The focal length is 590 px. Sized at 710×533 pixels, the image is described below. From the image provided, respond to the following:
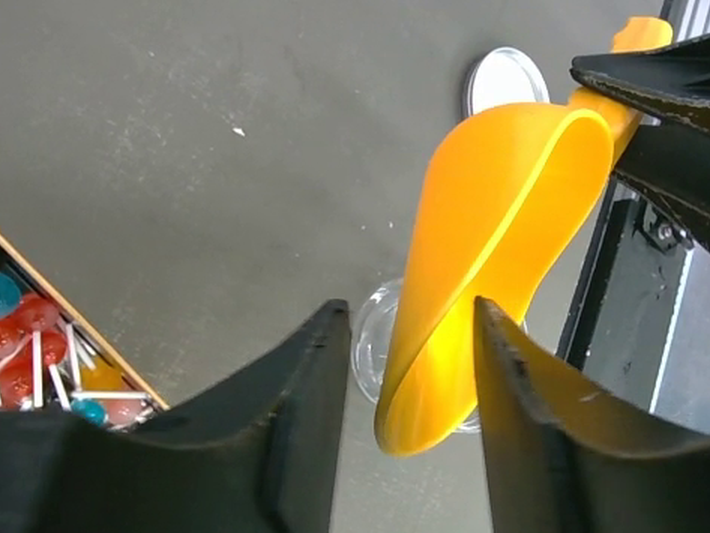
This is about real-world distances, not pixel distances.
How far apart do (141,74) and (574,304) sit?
37.1cm

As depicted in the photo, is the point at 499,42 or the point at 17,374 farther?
the point at 499,42

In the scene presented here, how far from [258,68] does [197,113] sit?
0.042 meters

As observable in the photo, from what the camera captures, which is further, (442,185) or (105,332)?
(105,332)

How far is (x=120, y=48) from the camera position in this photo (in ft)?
0.848

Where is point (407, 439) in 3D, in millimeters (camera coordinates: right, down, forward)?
(13, 41, 140)

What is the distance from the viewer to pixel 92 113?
0.831 feet

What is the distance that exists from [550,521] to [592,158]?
0.460 feet

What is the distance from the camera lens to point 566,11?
0.450 meters

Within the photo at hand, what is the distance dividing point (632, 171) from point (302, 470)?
16.8 cm

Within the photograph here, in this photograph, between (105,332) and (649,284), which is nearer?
(105,332)

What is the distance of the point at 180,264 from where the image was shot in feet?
0.914

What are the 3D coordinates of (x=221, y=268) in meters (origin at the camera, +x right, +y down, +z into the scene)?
(-0.064, 0.000, 0.290)

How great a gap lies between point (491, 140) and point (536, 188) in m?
0.042

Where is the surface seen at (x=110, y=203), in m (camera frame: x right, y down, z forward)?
(-0.104, -0.027, 0.259)

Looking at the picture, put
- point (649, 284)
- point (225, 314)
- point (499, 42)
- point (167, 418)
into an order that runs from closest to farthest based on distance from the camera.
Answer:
point (167, 418), point (225, 314), point (499, 42), point (649, 284)

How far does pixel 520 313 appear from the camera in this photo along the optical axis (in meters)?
0.174

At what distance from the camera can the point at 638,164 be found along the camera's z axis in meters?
0.204

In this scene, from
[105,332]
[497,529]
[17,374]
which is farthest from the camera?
[105,332]

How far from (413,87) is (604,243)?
0.249 meters

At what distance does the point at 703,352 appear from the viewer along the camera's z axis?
23.85 inches

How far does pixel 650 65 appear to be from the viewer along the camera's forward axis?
0.193 meters

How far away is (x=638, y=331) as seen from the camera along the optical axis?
0.521 meters
